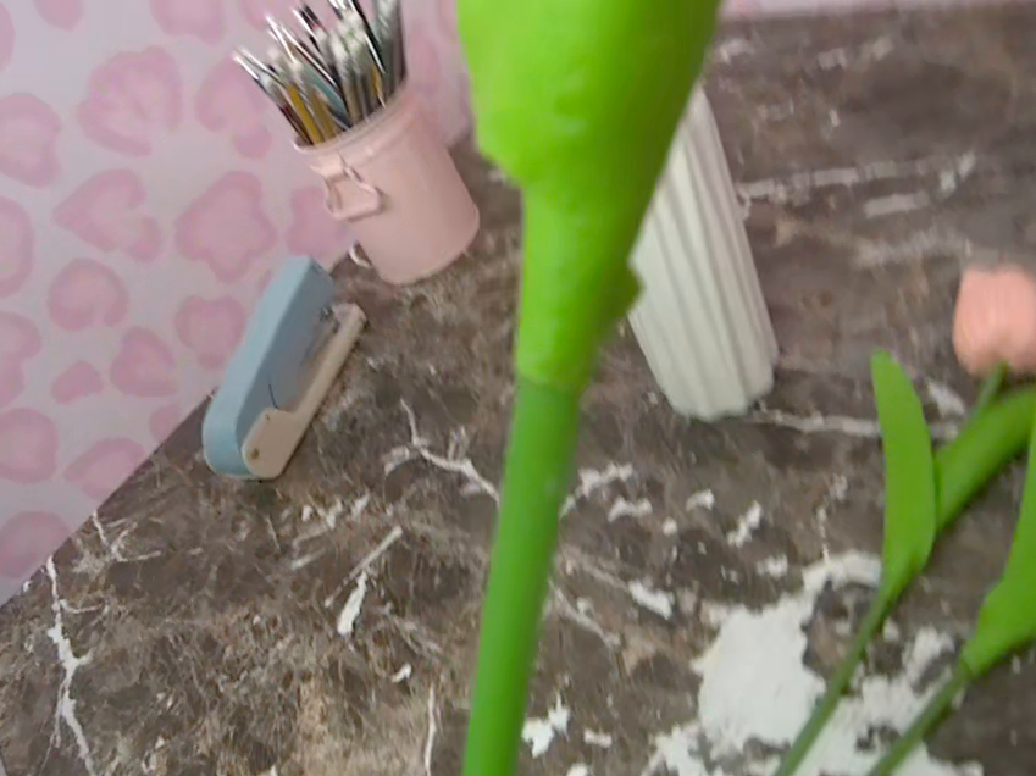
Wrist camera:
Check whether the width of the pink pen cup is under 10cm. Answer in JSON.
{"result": true}

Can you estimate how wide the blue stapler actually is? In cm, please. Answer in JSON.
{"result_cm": 6}

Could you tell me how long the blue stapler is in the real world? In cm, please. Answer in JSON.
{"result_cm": 15}

